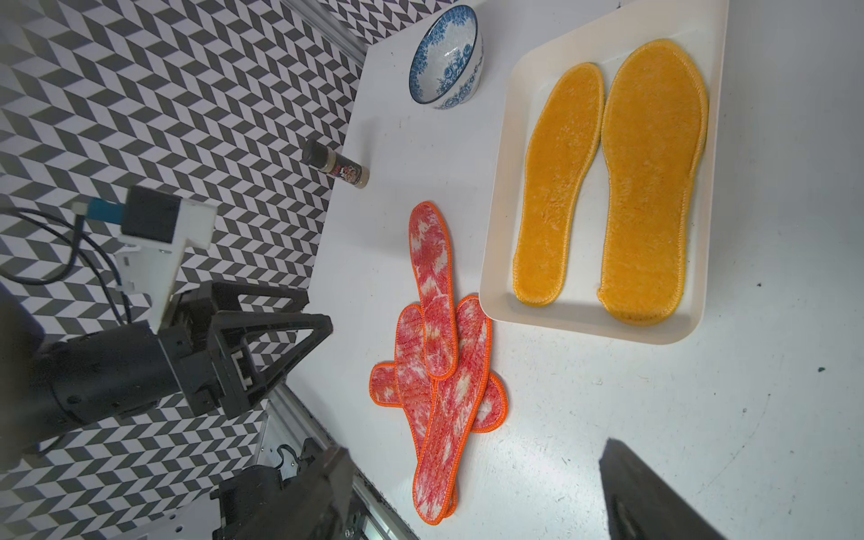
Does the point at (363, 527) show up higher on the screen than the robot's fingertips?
No.
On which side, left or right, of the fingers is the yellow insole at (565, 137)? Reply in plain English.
The yellow insole at (565, 137) is positioned to the gripper's right.
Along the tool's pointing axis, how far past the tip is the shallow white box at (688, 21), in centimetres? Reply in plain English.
Ignoring sideways offset, the shallow white box at (688, 21) is ahead of the fingertips along the gripper's axis by 26 centimetres.
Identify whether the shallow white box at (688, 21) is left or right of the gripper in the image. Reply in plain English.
The shallow white box at (688, 21) is positioned to the gripper's right.
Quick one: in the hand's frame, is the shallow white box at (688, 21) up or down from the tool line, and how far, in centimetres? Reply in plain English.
The TCP, moving up or down in the gripper's frame to center on the shallow white box at (688, 21), needs to go 16 centimetres up.
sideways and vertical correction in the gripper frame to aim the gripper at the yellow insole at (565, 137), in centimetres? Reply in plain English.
The alignment correction needed for the yellow insole at (565, 137) in the gripper's frame is 11 centimetres right and 7 centimetres up.
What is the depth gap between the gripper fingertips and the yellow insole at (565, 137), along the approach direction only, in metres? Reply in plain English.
Along where the gripper points, the separation between its tips and the yellow insole at (565, 137) is 0.27 metres.
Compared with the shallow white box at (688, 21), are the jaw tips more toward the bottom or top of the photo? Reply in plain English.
The jaw tips are closer to the bottom edge than the shallow white box at (688, 21).
